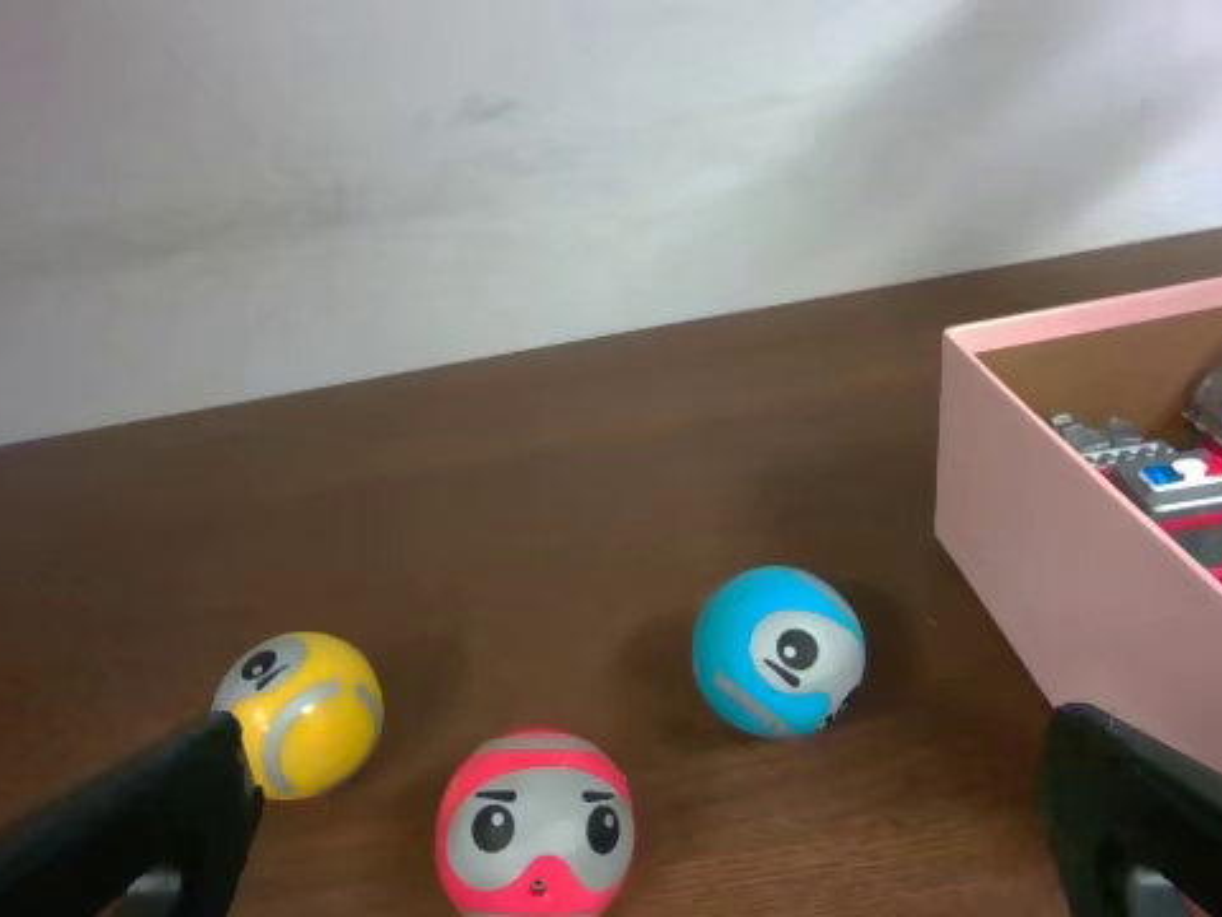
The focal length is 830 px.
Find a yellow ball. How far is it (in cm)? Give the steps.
Position in the image: (299, 691)
Endpoints: (265, 643), (345, 777)
Span in pixels = sqrt((345 - 265)^2 + (777 - 643)^2) = 156 px
Physical span: about 5.4 cm
Depth = focal length * physical span / span in pixels = 830 * 5.4 / 156 = 28.7 cm
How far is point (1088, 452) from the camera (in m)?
0.304
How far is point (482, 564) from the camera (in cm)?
40.8
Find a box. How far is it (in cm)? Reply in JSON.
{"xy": [1136, 638], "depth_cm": 22.5}
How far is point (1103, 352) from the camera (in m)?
0.326
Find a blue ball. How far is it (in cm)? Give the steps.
Position in the image: (780, 648)
Endpoints: (729, 723), (824, 581)
Span in pixels = sqrt((824 - 729)^2 + (723 - 581)^2) = 171 px
Physical span: about 5.7 cm
Depth = focal length * physical span / span in pixels = 830 * 5.7 / 171 = 27.7 cm
